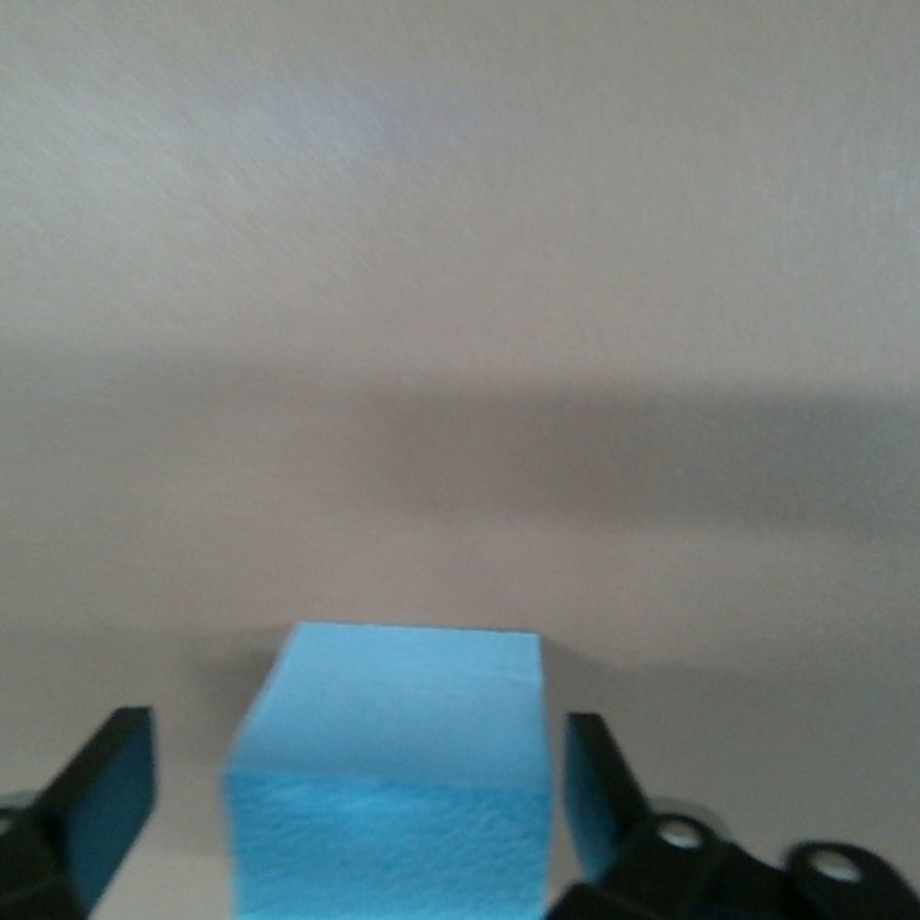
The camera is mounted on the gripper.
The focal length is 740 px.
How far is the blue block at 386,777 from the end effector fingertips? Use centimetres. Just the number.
3.4
